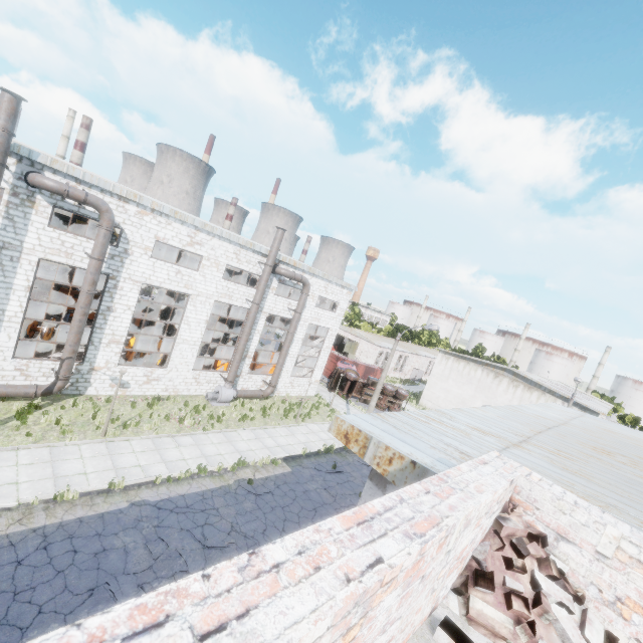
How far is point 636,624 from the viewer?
2.25 meters

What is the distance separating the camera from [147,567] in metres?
10.0

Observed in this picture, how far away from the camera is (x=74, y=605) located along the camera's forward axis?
8445mm

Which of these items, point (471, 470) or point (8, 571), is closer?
point (471, 470)

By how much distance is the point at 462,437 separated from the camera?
5504mm

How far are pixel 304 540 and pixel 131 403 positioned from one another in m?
20.5

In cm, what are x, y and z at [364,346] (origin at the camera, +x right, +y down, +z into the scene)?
(677, 390, 5097)

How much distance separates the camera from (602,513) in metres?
2.60

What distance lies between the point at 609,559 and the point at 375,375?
3839 centimetres

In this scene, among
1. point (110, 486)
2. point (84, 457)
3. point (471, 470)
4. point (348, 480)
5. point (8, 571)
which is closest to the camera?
point (471, 470)

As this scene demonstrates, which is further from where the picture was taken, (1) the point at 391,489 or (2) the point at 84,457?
(2) the point at 84,457

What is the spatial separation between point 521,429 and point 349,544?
27.1 ft

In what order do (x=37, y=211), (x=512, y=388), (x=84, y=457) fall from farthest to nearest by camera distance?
(x=512, y=388) > (x=37, y=211) > (x=84, y=457)

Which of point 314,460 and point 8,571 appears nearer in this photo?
point 8,571

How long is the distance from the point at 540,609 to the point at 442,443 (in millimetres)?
2668

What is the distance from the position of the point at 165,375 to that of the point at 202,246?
8.60 m

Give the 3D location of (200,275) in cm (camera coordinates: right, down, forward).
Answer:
(-765, -289, 2033)

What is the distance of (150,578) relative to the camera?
976 cm

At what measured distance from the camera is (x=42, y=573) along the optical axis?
8898mm

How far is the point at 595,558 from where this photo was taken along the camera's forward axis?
2447 mm

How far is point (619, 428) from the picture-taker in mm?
15250

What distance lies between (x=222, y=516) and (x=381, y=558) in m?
14.3

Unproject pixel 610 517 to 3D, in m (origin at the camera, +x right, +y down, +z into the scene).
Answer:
(2.32, 1.58, 2.58)
